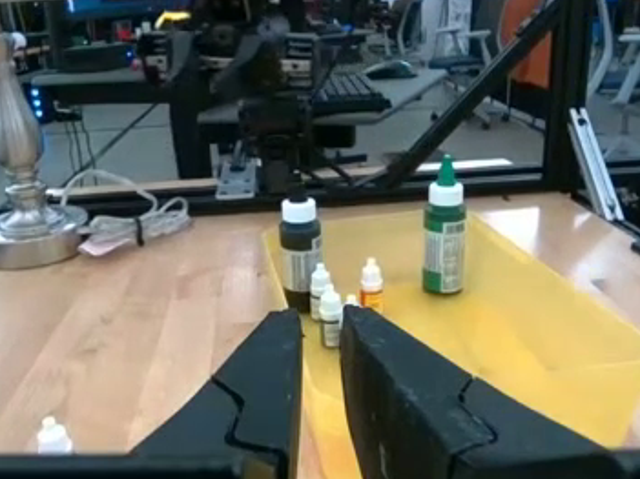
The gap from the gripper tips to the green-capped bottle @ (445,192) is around 39.5 centimeters.
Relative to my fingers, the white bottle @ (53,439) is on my left.
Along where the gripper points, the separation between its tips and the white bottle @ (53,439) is 17.2 centimeters.
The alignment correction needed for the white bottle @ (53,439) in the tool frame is 12.6 centimeters left and 17.5 centimeters down.
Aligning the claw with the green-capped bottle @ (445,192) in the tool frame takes 14.0 centimeters right and 8.7 centimeters down.
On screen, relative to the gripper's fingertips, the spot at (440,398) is lower.
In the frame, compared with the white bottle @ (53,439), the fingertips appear higher.
